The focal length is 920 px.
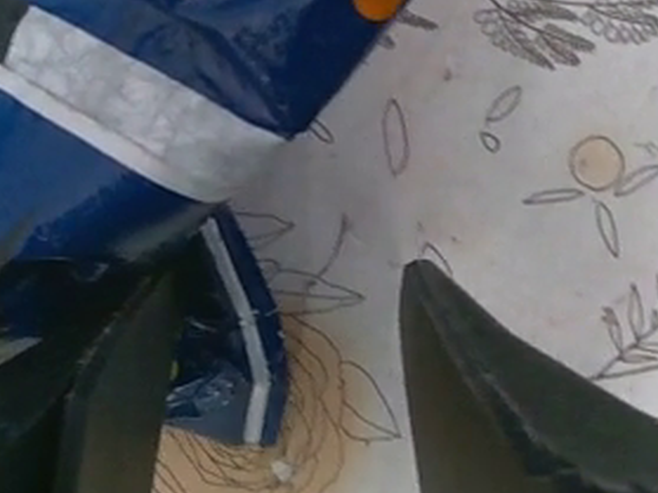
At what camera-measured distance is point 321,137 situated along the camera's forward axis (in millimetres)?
159

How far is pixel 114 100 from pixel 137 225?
0.053 feet

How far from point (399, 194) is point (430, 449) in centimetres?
4.7

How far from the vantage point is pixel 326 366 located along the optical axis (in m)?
0.162

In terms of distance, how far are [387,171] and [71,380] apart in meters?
0.077

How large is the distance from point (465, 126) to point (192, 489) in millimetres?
80

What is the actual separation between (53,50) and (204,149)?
0.067 feet

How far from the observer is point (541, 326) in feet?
0.526

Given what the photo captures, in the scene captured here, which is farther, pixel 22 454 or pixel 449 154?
pixel 449 154

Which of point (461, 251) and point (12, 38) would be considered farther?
point (461, 251)

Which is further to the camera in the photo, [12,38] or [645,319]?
[645,319]

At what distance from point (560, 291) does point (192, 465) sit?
71mm

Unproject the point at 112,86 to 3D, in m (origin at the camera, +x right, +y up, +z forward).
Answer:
(-0.025, 0.018, 0.102)

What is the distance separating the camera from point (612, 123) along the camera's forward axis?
0.156 meters

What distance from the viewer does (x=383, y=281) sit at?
0.161m

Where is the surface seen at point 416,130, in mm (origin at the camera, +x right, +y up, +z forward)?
(15, 20, 158)

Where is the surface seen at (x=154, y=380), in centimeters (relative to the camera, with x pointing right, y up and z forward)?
(-2.6, -2.0, 13.8)

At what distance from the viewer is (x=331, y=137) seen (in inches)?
6.24

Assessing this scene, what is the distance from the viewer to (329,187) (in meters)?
0.159

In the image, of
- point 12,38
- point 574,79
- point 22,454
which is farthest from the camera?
point 574,79

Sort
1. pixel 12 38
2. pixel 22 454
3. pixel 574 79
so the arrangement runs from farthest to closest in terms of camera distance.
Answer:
pixel 574 79 → pixel 12 38 → pixel 22 454

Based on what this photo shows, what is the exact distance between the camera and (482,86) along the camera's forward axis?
0.514 feet

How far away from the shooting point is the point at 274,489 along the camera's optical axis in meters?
0.165
